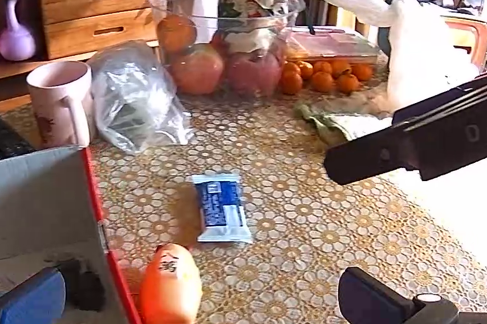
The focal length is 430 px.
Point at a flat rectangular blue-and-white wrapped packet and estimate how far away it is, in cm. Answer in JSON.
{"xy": [220, 209], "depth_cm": 43.2}
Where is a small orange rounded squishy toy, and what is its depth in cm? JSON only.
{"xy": [171, 291], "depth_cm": 31.5}
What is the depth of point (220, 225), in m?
0.41
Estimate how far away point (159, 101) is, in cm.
52.2
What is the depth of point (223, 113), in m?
0.61
